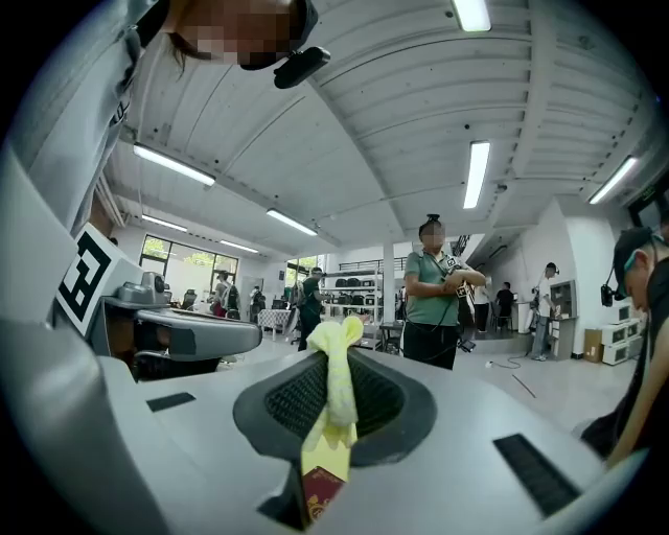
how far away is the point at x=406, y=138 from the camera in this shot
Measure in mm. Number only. 1500
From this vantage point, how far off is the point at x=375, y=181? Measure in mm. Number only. 2062
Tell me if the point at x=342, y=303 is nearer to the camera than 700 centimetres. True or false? true
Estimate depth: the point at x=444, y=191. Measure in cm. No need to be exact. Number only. 229
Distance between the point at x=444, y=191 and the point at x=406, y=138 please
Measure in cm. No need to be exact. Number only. 134
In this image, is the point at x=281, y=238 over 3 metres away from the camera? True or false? true
